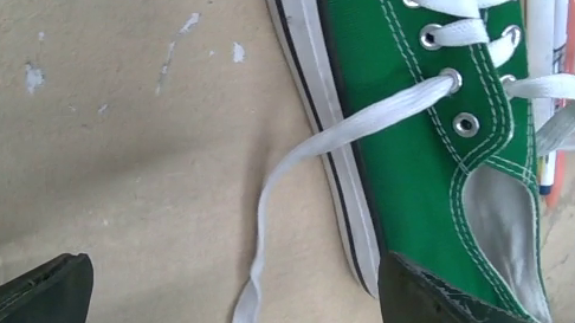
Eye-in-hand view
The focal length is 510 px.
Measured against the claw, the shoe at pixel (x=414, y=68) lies right.
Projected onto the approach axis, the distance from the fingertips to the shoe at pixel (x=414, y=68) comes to 66 millimeters.
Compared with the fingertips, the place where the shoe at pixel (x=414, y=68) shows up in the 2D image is higher.
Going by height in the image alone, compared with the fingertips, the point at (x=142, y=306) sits lower.
